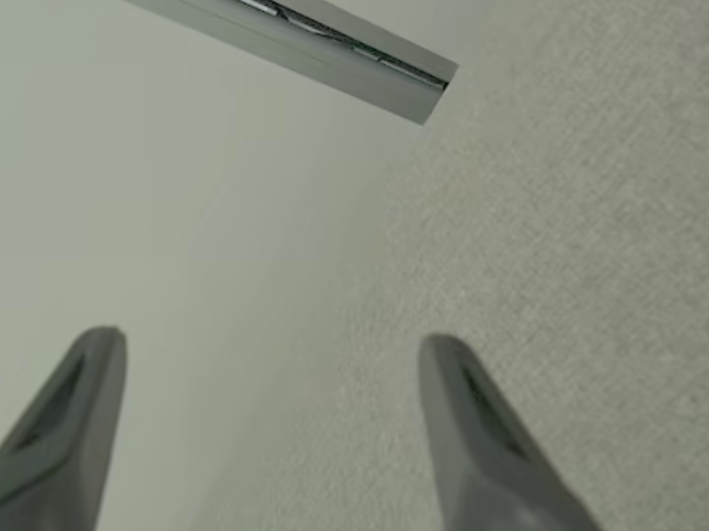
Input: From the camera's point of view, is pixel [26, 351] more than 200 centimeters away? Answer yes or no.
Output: no
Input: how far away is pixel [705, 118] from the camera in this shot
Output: approx. 20.5 centimeters
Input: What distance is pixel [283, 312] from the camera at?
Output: approx. 82.3 centimeters
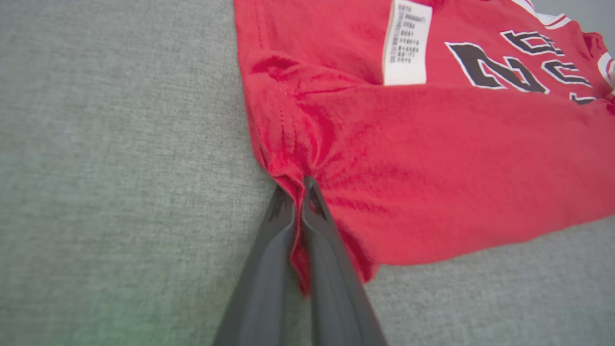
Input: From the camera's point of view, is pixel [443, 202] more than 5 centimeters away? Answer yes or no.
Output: yes
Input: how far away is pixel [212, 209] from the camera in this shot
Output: approx. 8.3 centimeters
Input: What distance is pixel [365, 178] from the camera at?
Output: approx. 10.1 centimeters
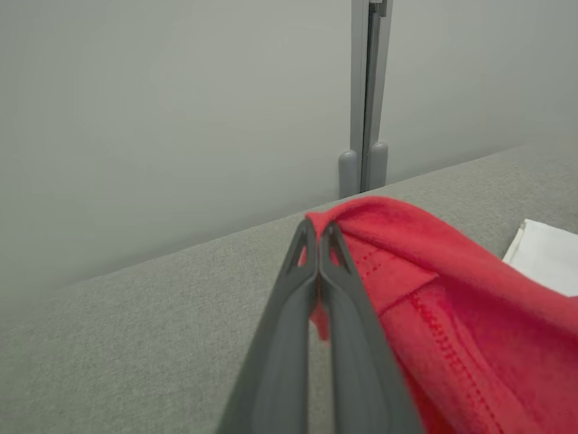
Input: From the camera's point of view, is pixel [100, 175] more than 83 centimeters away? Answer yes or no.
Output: no
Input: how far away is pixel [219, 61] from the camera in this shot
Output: approx. 42.4 centimeters
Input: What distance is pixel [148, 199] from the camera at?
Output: approx. 54.5 centimeters
